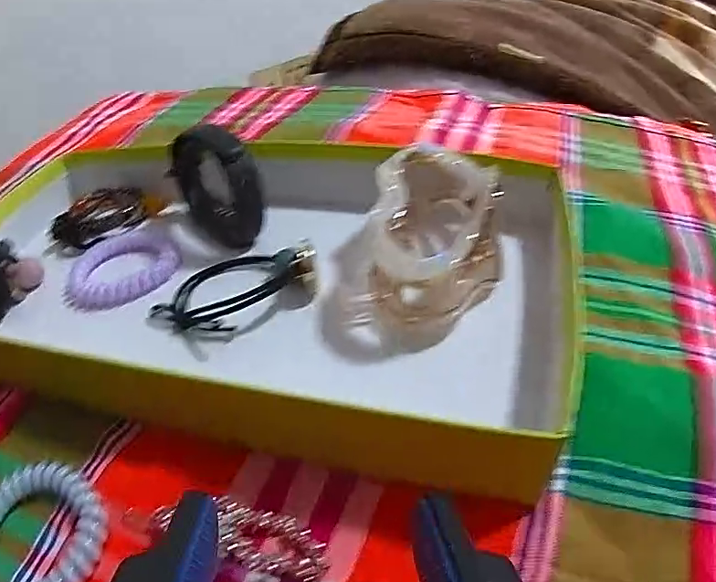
measured depth of the point at column 431, row 17 (m) ... 0.507
measured depth of the point at column 695, row 493 (m) ... 0.141
the point at column 300, row 67 camera range (m) ... 1.278
range to the point at column 507, row 350 (m) ... 0.192
the point at column 286, row 413-the point at column 61, row 375 closer to camera ... point at column 286, row 413
estimated 3D distance, the point at column 695, row 493 to the point at column 507, row 350 (m) ... 0.082
the point at column 565, row 289 depth estimate (m) ... 0.178
